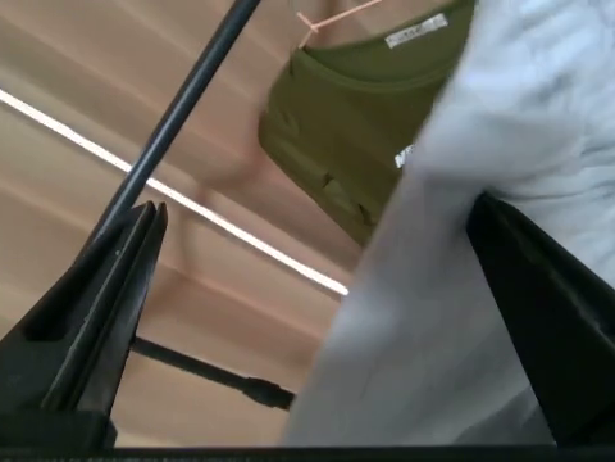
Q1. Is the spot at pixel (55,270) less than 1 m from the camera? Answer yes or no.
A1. Yes.

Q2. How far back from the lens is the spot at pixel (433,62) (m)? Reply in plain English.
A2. About 0.562 m from the camera.

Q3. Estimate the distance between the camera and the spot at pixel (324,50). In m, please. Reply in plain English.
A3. The camera is 0.590 m from the spot at pixel (324,50).

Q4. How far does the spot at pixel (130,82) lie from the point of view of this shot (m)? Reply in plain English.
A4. Roughly 0.596 m.

